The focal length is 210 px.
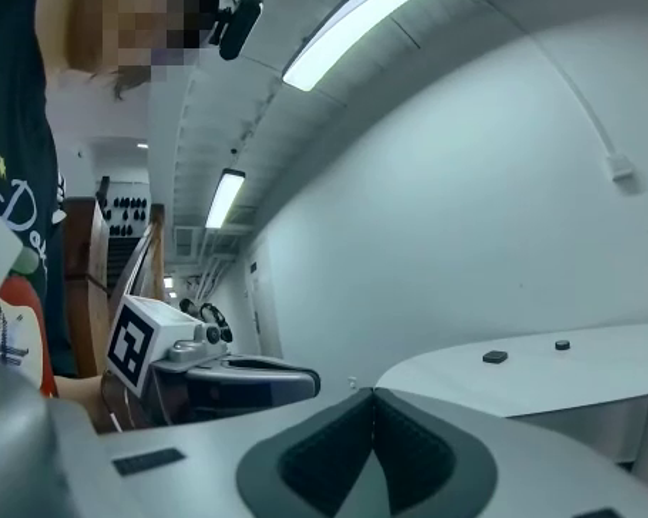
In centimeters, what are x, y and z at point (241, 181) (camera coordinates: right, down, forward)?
(-77.0, -70.9, 198.0)

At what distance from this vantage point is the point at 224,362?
0.672 ft

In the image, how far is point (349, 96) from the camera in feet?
5.08

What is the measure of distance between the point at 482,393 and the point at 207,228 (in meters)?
3.27

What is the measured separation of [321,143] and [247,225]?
5.759ft

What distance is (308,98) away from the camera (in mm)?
1559

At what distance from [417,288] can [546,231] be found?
2.244ft

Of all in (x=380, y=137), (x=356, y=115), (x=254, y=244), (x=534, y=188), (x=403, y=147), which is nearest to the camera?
(x=534, y=188)

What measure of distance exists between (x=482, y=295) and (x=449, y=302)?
0.562 feet

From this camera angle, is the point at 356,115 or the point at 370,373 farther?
the point at 356,115

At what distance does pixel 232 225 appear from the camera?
3.06 m

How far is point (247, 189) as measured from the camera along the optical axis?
267.2 centimetres

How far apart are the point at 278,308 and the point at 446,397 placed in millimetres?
2331

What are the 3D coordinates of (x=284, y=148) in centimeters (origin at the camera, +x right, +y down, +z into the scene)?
(-42.2, -108.3, 209.2)

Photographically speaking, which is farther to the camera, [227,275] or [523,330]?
[227,275]

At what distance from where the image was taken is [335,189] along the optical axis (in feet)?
5.55

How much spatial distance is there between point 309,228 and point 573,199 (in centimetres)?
184.4

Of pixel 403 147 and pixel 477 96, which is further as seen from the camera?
pixel 403 147

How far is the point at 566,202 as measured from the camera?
0.50m

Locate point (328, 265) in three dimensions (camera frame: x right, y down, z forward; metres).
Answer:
(0.033, 0.051, 1.761)

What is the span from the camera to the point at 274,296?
2.65m

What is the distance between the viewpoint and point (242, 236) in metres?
3.65

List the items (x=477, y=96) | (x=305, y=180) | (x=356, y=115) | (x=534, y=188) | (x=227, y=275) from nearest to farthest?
(x=534, y=188) < (x=477, y=96) < (x=356, y=115) < (x=305, y=180) < (x=227, y=275)
